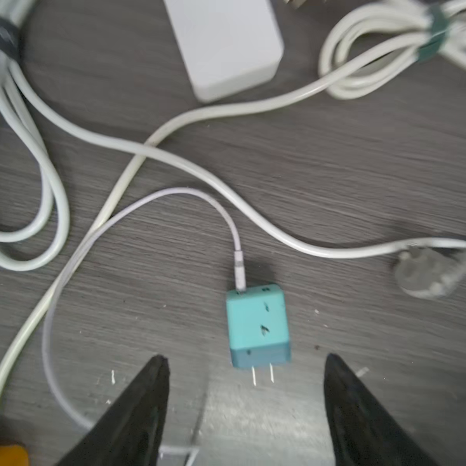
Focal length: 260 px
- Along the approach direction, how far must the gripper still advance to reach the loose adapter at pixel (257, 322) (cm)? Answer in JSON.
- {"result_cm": 6.3}
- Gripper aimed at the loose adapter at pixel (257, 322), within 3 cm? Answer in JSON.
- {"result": false}
